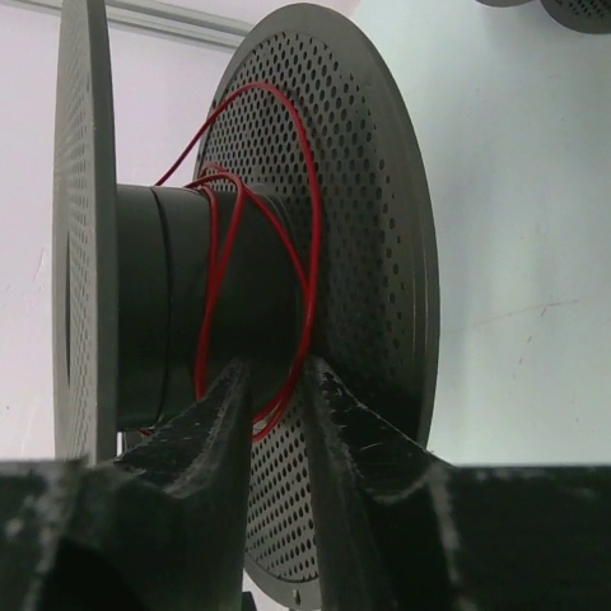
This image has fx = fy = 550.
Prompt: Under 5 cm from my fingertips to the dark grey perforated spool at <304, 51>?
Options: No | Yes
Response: No

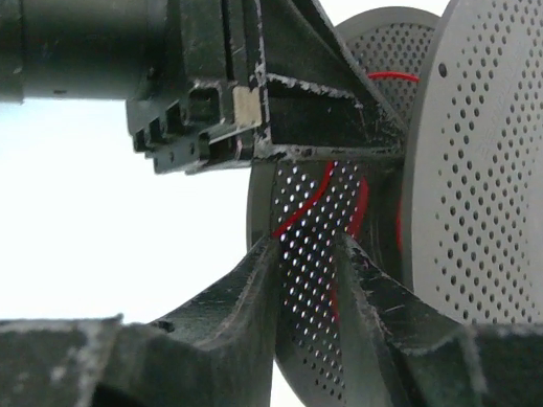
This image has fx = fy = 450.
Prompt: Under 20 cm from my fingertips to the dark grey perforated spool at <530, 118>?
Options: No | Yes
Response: Yes

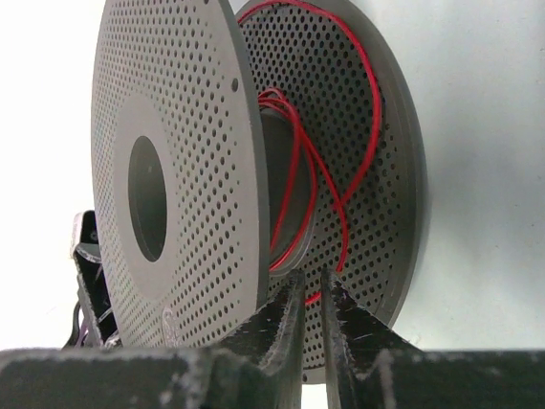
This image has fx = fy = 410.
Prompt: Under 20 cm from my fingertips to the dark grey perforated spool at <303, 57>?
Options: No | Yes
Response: Yes

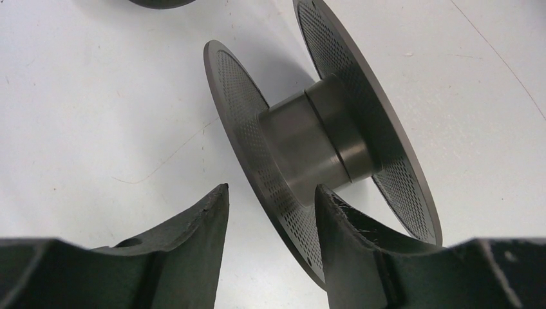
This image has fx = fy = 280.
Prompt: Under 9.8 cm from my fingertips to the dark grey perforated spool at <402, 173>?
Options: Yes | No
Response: Yes

